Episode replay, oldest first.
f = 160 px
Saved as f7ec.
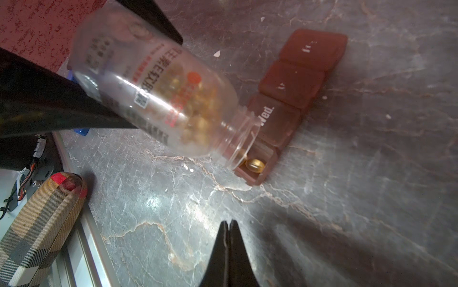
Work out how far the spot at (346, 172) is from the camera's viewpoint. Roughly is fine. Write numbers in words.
ten centimetres

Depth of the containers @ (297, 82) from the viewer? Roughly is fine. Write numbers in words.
eleven centimetres

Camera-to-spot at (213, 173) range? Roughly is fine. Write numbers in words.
fourteen centimetres

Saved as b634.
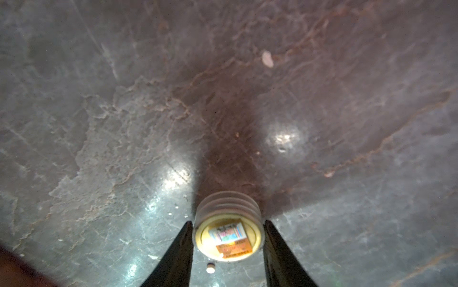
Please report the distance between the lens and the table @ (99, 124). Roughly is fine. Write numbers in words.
eight centimetres

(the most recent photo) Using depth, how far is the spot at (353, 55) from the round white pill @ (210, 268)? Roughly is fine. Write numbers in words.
fifteen centimetres

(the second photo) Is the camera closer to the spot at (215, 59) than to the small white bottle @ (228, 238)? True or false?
true

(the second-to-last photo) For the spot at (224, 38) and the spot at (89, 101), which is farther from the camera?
the spot at (224, 38)

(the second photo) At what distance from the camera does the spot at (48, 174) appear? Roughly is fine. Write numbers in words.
nine centimetres

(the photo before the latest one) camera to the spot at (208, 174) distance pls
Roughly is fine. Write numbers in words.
fourteen centimetres

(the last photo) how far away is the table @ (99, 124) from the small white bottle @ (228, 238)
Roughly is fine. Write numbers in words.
eight centimetres

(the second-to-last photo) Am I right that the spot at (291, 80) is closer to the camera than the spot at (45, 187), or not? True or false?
true

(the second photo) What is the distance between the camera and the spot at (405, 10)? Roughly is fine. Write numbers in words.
six centimetres

